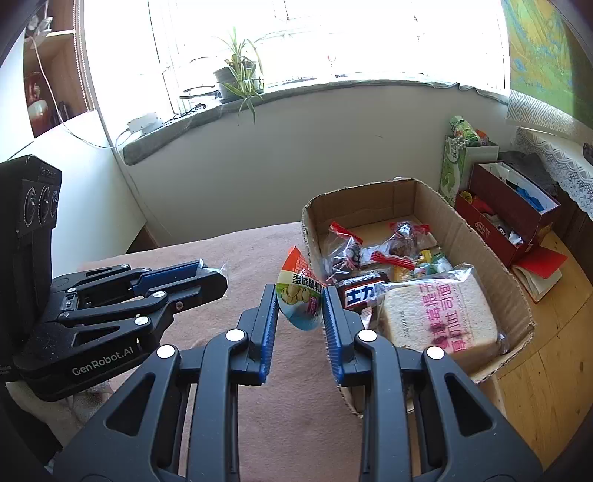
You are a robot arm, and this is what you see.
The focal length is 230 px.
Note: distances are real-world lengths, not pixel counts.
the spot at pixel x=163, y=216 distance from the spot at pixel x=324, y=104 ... 27.8 in
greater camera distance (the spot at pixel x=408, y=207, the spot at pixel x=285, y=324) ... the spot at pixel x=408, y=207
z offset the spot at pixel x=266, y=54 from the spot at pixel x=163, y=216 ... 9.1 in
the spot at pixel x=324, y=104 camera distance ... 23.1 in
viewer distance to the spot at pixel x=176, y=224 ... 31.9 in
